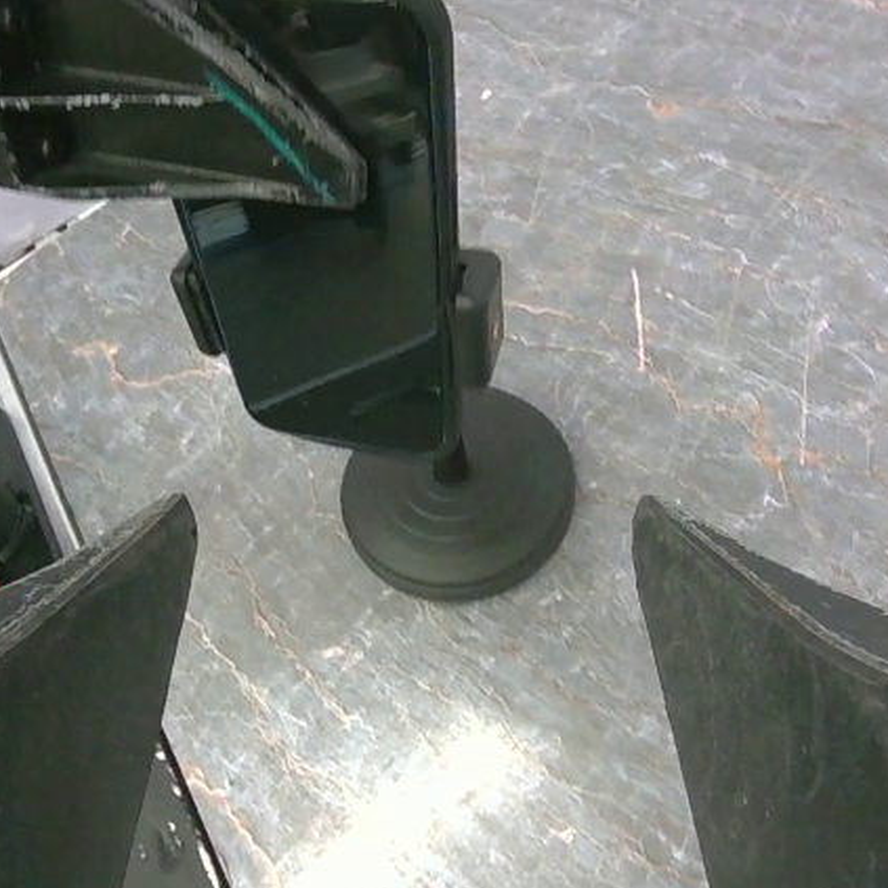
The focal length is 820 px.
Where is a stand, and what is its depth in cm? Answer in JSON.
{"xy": [462, 525], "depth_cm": 37.5}
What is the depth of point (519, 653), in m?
0.355
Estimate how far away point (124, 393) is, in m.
0.508
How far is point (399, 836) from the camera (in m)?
0.327
